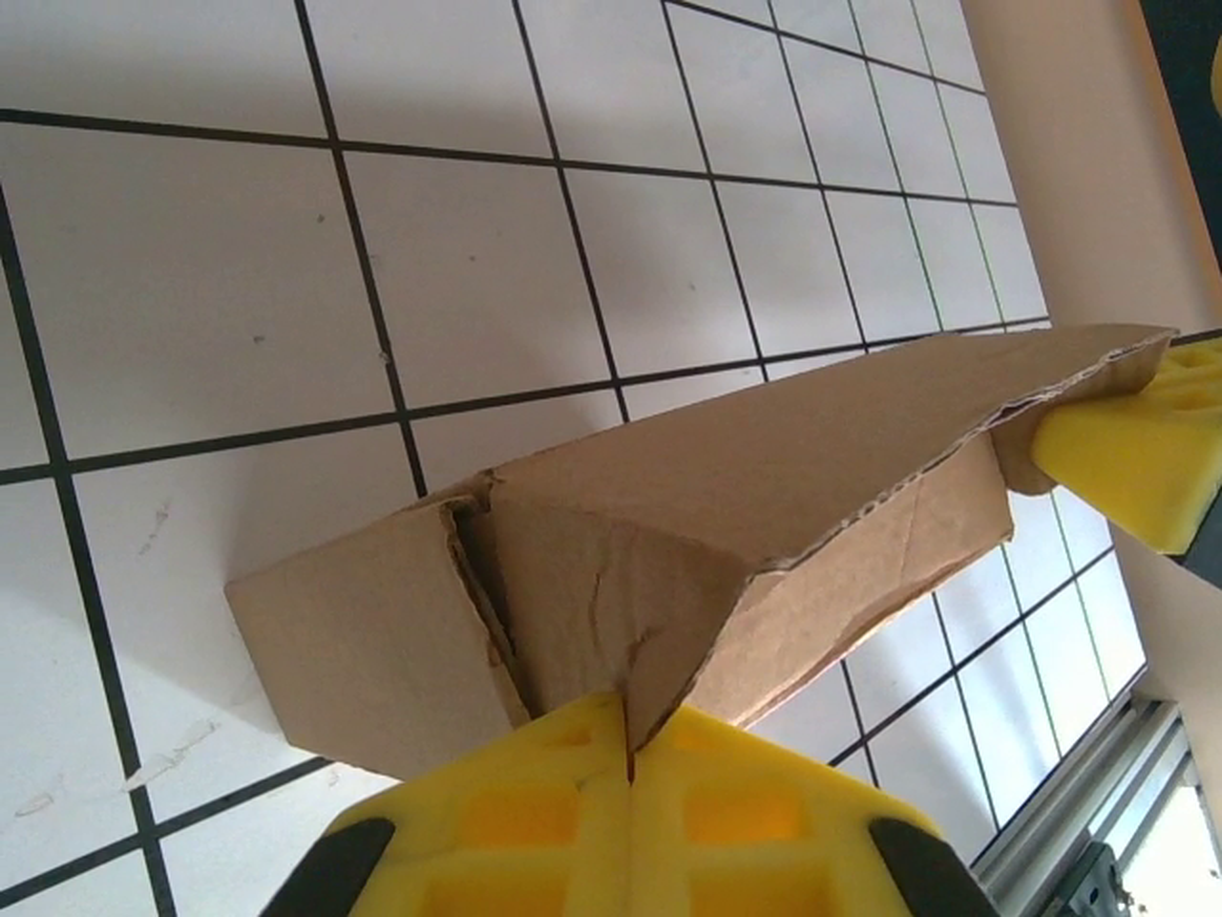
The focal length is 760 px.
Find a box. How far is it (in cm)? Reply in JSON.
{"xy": [697, 554], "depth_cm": 7.7}
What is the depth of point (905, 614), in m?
0.428
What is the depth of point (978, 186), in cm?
59.7
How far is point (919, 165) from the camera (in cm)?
54.1
